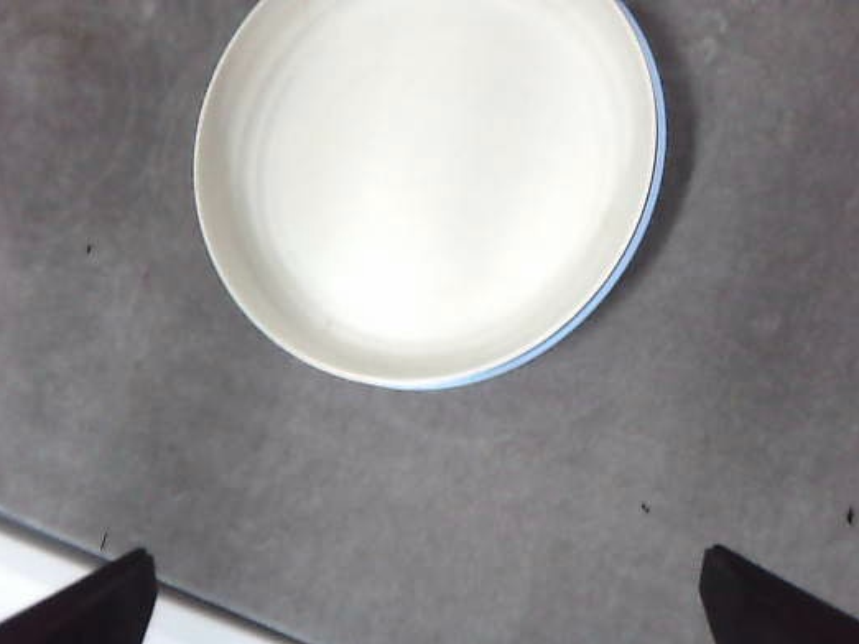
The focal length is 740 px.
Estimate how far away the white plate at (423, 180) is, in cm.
33.5
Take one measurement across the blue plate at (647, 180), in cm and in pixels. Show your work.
True size ≈ 20.9 cm
Edge pixels: (195, 196), (657, 196)
Size in the image = 657 - 195 = 462 px
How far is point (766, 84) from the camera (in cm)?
30.7
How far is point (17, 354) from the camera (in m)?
0.421
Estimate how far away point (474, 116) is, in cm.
34.1
